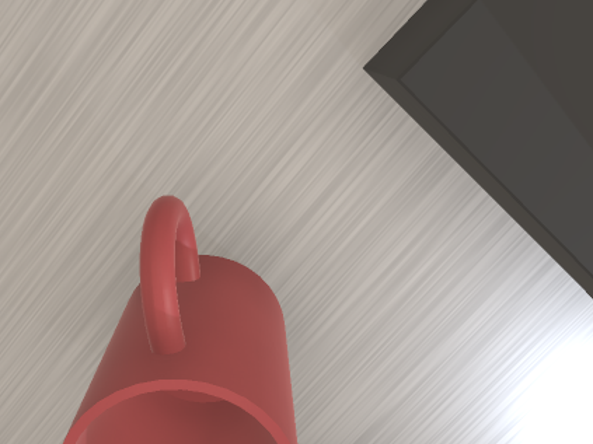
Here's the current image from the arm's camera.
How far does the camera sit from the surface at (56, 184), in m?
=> 0.262 meters
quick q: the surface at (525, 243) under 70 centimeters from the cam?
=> yes
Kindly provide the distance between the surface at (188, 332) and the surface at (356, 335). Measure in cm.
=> 10.3 centimeters
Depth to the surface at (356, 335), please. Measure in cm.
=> 28.7 centimeters
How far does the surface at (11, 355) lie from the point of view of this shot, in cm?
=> 28.0 centimeters
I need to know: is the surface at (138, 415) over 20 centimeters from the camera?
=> yes
